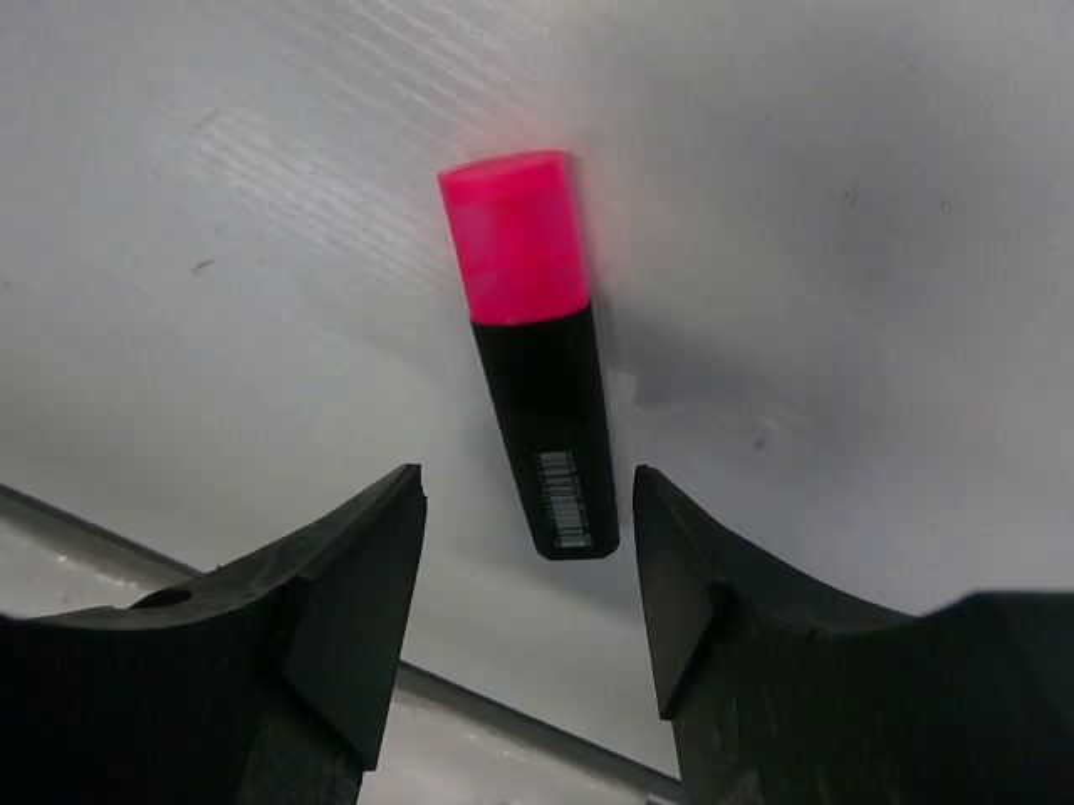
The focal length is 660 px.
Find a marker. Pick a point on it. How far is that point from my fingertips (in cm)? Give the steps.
Where the fingertips would meet: at (525, 482), depth ≈ 14.9 cm
Marker: at (509, 205), depth ≈ 13.1 cm
Ahead = object depth − fingertip depth = 13.1 − 14.9 = -1.8 cm
Right of the fingertips ≈ -0.3 cm
Down from the fingertips ≈ -5.7 cm
Distance = √(ahead² + right² + down²) = √((-1.8)² + (-0.3)² + (-5.7)²) = 6.0 cm
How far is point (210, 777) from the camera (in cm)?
6.4
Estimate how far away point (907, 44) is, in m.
0.121
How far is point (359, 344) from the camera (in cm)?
16.6
